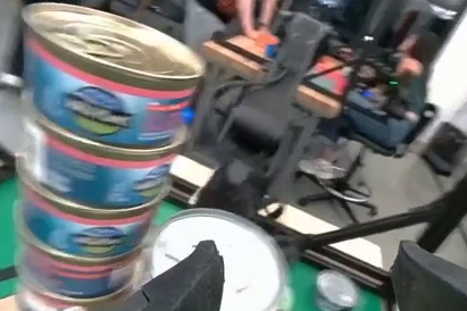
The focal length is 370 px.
Horizontally in the frame, is the hand to the right or left of the lid at (252,255)? -> Right
For horizontal centring in the photo, must the blue-labelled tin at (85,232) travel left or right? -> Right
